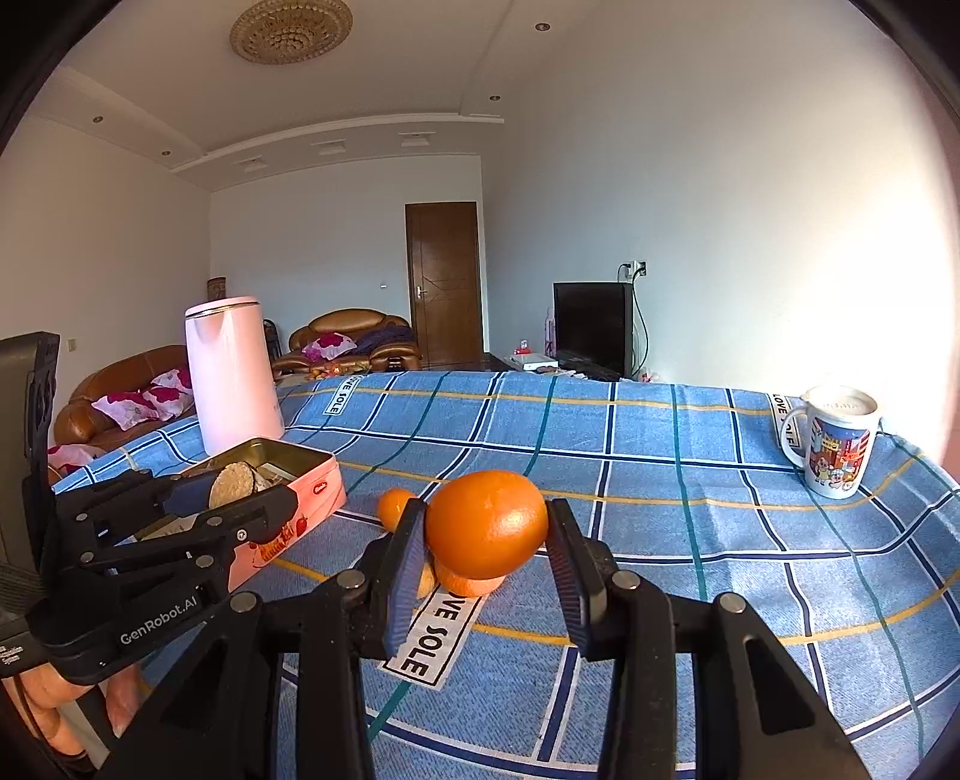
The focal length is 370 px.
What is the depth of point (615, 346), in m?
1.64
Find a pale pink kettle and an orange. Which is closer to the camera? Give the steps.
Pale pink kettle: pixel (234, 396), depth ≈ 42.0 cm
Orange: pixel (485, 518), depth ≈ 10.2 cm
Depths: 10.2 < 42.0
Closer to the camera: orange
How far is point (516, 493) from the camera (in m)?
0.11
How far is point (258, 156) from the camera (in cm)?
276.4
